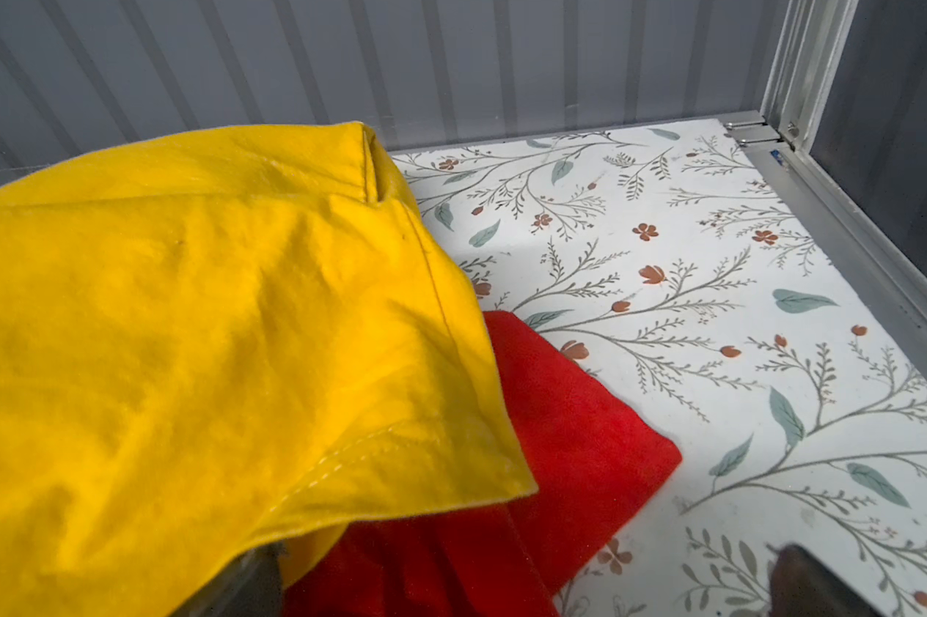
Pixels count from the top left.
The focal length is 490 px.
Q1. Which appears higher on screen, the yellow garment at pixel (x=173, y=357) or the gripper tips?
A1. The yellow garment at pixel (x=173, y=357)

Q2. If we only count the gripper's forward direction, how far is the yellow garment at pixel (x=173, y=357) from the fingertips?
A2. 5cm

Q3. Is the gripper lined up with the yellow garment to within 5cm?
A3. No

